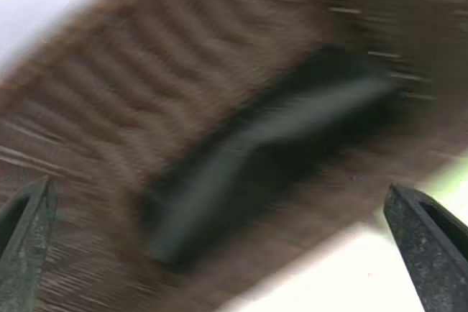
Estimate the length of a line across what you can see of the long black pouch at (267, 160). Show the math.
Actual size ≈ 6.8 cm
Edges: (233, 113), (290, 192)
Size in the image = √((290 - 233)² + (192 - 113)²) = 97 px
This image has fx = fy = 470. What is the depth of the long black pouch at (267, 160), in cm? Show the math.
Distance = focal length × actual size / size in the image = 470 × 6.8 / 97 = 32.9 cm
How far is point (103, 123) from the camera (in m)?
0.361
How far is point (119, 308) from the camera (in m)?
0.301
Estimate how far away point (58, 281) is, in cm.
30.6
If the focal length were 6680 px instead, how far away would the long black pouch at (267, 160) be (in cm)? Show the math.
Distance = focal length × actual size / size in the image = 6680 × 6.8 / 97 = 468.3 cm
